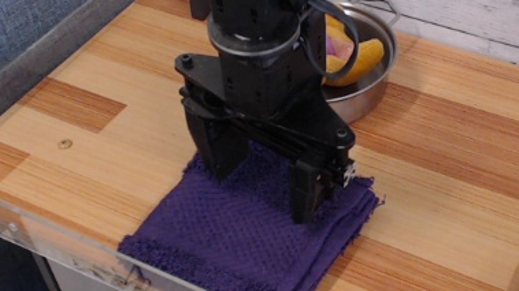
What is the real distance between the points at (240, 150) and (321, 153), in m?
0.079
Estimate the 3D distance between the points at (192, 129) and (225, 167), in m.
0.033
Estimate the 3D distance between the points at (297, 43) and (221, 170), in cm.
10.0
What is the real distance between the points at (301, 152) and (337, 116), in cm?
2.5
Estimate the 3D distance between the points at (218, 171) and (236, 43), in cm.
10.7
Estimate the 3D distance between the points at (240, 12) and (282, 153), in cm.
8.5
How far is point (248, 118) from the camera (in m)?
0.385
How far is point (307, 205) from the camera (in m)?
0.403
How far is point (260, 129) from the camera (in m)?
0.404
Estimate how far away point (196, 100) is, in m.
0.412
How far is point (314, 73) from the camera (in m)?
0.397
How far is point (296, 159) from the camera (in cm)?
39.0
